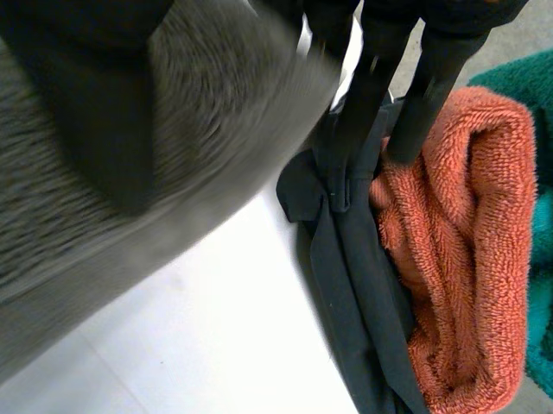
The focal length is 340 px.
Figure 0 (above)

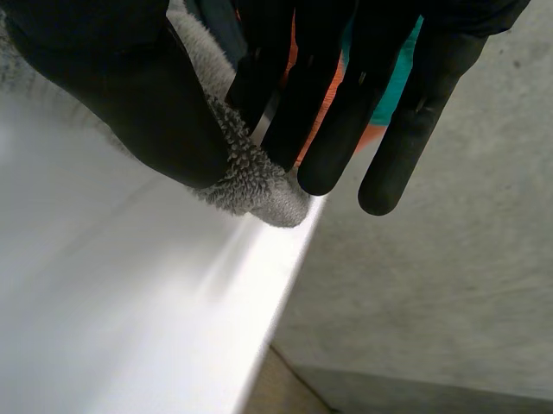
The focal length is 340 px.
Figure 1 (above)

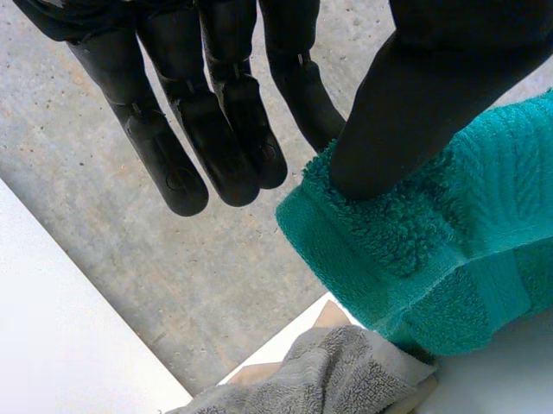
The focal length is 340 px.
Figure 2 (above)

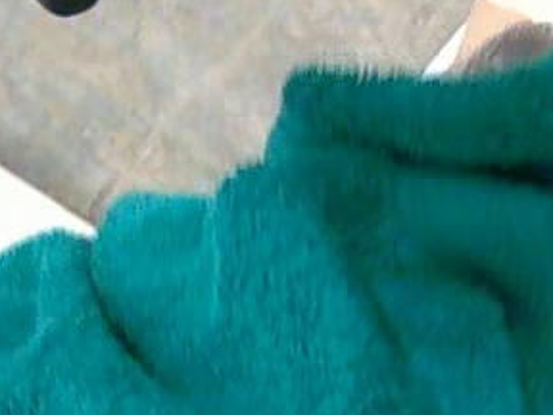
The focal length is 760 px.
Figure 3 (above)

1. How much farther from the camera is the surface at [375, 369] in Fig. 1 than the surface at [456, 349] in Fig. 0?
89.9 cm.
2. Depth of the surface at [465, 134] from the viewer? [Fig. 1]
62.0 cm.
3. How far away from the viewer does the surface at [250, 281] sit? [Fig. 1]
24.3 cm.
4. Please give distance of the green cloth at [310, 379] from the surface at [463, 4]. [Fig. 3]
43.7 cm.
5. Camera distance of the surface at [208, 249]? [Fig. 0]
16.3 cm.
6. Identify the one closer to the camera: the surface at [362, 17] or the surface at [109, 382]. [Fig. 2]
The surface at [109, 382].
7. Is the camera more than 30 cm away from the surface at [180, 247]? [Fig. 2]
Yes.
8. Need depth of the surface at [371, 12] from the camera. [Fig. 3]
54.9 cm.
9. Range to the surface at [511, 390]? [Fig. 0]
17.3 cm.
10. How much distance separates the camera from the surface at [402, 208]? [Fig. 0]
18.7 cm.
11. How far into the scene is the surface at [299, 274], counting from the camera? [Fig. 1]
97.6 cm.
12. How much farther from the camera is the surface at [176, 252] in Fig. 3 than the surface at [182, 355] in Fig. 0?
9.5 cm.
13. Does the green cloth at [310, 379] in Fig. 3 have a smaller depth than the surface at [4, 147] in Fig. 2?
Yes.
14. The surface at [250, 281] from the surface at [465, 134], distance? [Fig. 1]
55.8 cm.
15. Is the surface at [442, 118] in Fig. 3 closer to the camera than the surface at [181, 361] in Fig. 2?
Yes.
